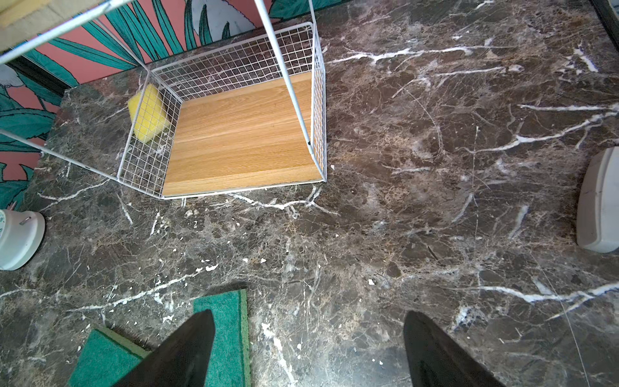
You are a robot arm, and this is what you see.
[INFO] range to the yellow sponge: 18 inches
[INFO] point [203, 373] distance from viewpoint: 3 inches
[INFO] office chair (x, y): office chair not found
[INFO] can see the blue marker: no
